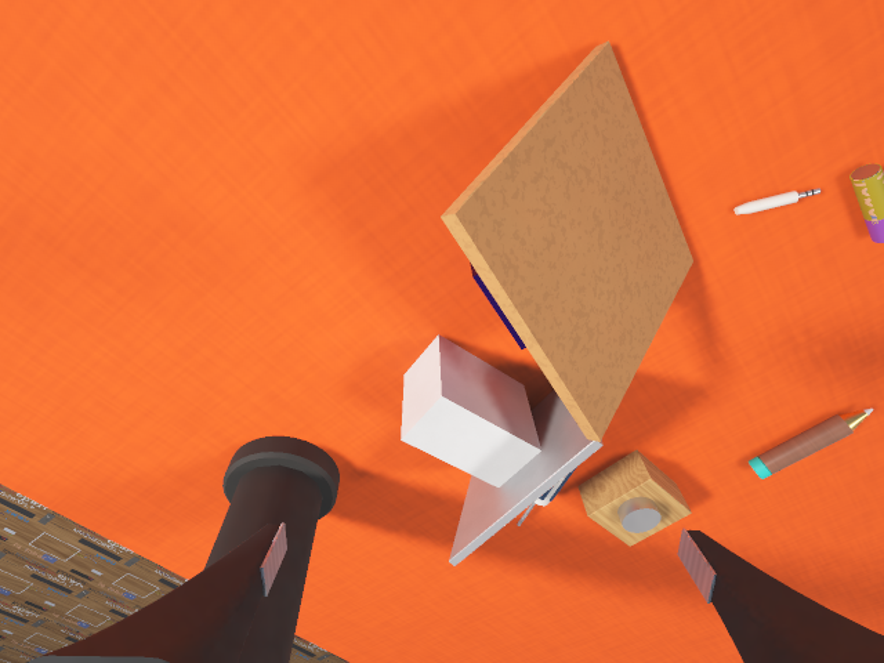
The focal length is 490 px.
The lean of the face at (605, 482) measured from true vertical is 0 degrees.
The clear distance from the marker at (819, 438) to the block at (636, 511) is 2.3 inches.
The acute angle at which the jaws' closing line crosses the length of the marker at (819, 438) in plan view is 44 degrees.
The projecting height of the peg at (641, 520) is 0.4 inches.
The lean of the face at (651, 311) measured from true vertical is 43 degrees.
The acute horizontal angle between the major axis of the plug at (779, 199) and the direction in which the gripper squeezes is 15 degrees.
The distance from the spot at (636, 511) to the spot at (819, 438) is 6.1 inches.
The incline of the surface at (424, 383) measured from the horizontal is 90 degrees.
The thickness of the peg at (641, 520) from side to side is 1.2 inches.
